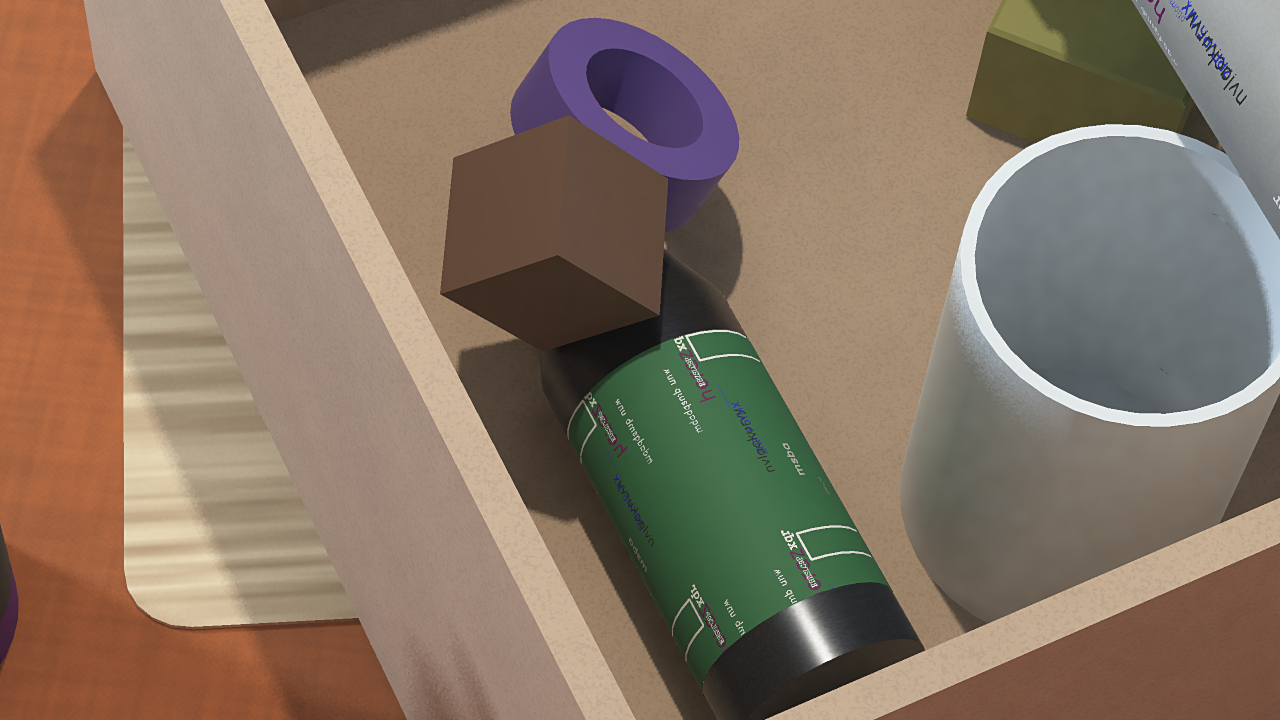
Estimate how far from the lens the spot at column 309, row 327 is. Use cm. about 64.9 cm
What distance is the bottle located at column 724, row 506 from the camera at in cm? about 69.4 cm
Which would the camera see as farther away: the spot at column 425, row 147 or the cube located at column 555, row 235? the spot at column 425, row 147
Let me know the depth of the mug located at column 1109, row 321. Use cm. about 74.4 cm
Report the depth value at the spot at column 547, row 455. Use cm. about 75.1 cm
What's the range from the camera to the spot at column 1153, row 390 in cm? about 75.6 cm
